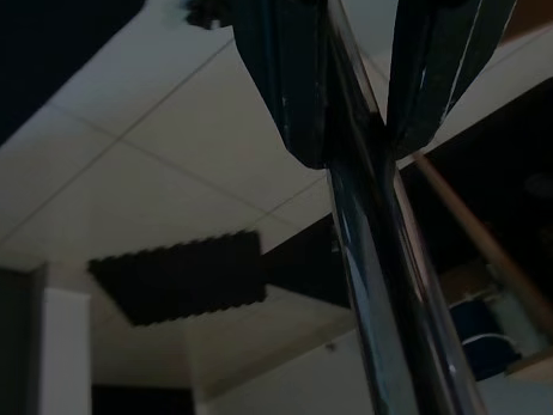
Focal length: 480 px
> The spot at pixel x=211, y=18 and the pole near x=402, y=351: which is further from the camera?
The spot at pixel x=211, y=18.
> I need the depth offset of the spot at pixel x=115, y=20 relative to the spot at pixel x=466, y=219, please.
-0.326 m.
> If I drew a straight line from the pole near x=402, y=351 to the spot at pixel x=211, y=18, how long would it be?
0.793 m.
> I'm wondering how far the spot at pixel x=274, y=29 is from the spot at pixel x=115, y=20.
0.832 m.
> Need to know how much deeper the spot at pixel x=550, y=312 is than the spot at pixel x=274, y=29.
0.937 m.
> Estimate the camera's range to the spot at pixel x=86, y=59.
0.852 m.
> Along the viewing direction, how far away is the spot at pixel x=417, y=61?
0.075 m.
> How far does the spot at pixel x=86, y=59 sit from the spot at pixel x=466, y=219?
0.886 m.
